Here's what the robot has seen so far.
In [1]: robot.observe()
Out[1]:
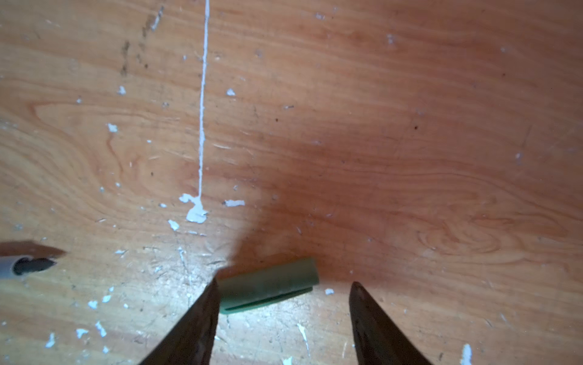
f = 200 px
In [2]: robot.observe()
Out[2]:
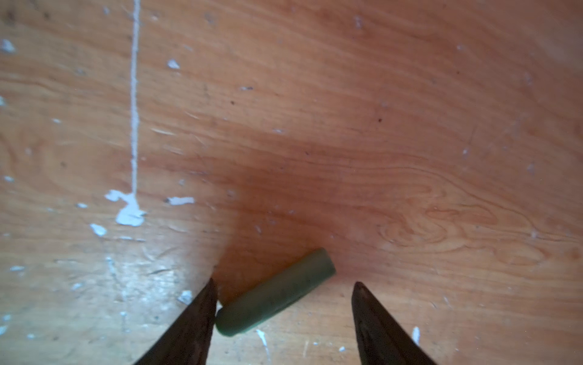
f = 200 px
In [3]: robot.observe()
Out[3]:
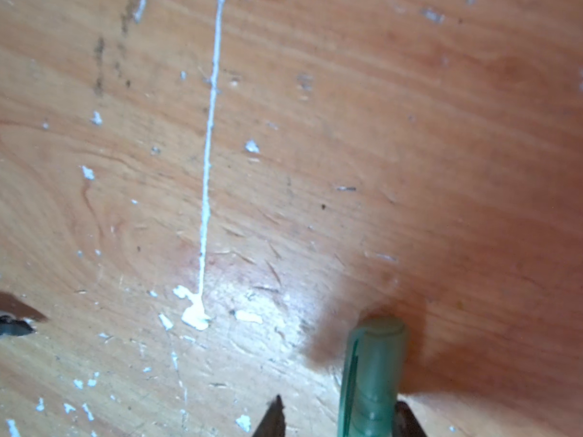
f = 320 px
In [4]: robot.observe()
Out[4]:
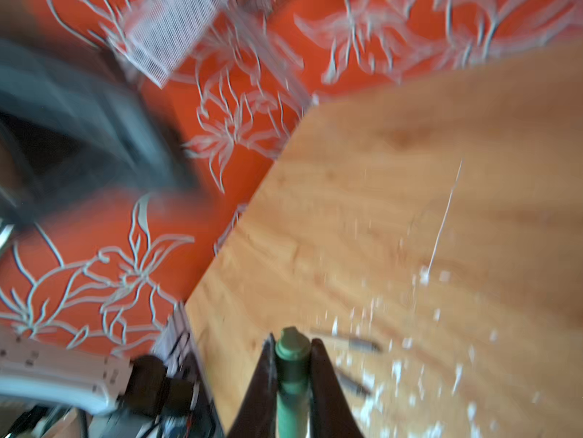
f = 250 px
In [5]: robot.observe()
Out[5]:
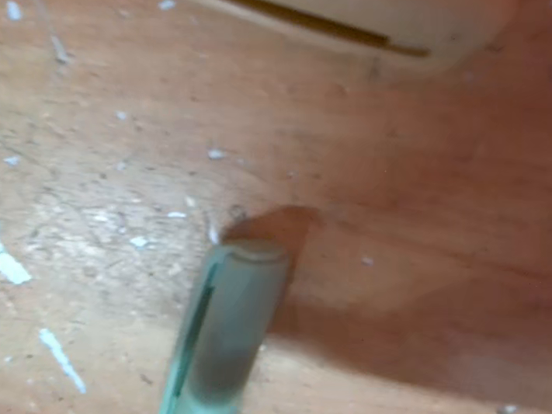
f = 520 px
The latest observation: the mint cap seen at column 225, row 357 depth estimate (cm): 10.7
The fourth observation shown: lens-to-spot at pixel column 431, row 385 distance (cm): 25.2
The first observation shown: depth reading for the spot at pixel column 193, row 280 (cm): 11.2
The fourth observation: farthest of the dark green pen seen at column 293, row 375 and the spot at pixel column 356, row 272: spot at pixel column 356, row 272
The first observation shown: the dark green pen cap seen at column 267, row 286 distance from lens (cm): 10.2
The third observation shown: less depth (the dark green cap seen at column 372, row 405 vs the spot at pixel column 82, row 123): dark green cap seen at column 372, row 405
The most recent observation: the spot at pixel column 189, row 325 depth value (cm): 11.5
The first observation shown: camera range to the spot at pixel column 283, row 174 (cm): 10.8
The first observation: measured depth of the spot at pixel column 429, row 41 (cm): 10.3
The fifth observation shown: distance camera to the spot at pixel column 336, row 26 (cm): 9.0
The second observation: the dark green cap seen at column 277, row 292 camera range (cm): 9.5
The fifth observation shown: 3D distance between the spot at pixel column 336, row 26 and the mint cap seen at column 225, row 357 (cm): 6.4
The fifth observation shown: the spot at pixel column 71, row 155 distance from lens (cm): 11.0
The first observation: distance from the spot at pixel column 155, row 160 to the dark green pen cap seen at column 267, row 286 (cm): 8.4
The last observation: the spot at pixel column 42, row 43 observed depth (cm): 10.2
